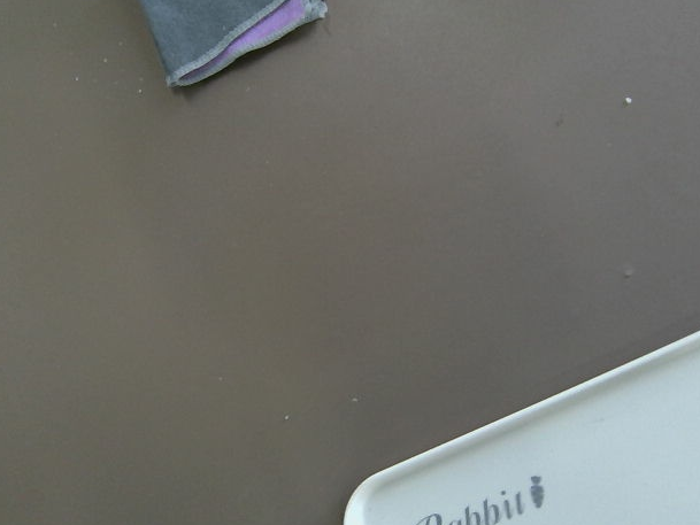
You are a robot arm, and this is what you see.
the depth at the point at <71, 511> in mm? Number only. 375
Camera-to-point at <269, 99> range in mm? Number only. 357
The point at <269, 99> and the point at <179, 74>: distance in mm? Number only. 69
